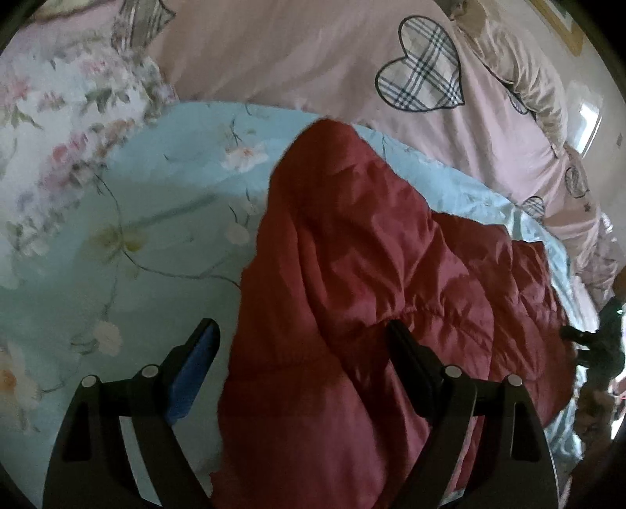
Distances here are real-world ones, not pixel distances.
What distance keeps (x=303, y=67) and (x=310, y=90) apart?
48 millimetres

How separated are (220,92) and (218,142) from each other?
141 millimetres

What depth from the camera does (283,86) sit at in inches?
13.91

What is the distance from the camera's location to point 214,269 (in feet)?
0.76

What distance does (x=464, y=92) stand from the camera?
0.31 metres

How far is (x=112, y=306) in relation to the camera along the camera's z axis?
174mm

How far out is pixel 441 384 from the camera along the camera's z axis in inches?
2.48

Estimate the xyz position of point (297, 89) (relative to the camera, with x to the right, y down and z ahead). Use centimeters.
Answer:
(-0.8, -29.9, 35.8)

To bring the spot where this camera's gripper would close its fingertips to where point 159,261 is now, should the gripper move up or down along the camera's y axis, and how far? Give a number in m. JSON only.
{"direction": "up", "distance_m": 0.031}

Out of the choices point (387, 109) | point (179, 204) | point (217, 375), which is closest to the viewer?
point (217, 375)

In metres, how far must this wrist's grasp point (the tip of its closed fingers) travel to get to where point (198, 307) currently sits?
0.12

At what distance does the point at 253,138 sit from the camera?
0.34 metres

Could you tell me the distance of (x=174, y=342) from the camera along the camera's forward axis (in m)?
0.18

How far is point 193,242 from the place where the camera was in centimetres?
24.3

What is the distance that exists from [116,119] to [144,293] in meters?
0.31

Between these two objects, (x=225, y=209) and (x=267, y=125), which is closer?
(x=225, y=209)

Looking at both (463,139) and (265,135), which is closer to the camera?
(265,135)

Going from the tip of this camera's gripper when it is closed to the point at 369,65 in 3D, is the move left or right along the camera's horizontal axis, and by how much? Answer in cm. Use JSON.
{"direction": "right", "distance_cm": 11.6}

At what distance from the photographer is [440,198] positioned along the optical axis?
407mm

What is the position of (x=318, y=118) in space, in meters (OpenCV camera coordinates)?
(0.029, -0.253, 0.388)

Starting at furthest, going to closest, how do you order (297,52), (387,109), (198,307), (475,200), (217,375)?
1. (475,200)
2. (387,109)
3. (297,52)
4. (198,307)
5. (217,375)

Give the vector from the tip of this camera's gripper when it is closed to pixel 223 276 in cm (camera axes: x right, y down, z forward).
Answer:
(-7.8, -1.6, 10.1)

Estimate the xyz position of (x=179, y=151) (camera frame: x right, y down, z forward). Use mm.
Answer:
(-183, -157, 301)

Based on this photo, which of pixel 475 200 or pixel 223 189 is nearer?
pixel 223 189

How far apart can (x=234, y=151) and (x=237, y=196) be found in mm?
85

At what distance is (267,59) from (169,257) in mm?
359

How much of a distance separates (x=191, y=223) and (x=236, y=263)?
0.07m
